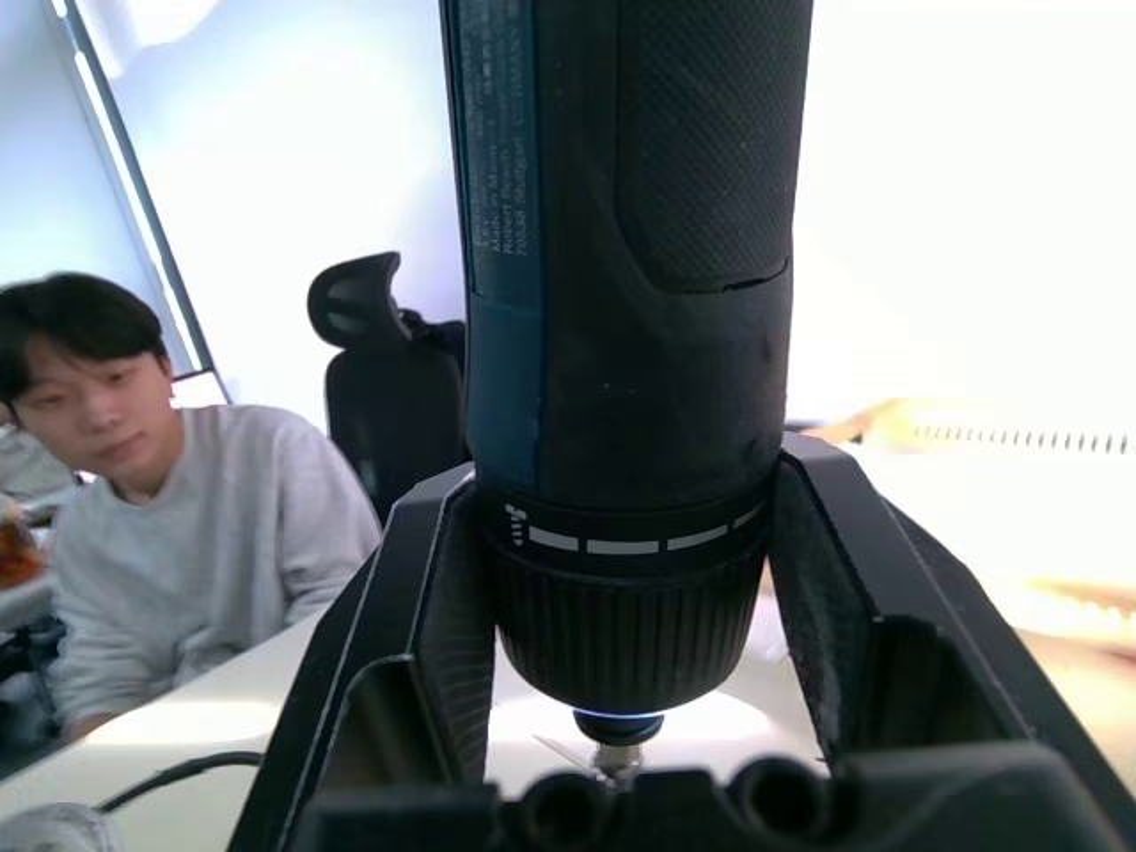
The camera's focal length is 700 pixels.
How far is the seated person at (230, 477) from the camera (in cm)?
89.0
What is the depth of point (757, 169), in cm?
6.4
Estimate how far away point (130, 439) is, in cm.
86.3
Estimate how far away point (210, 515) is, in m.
0.876
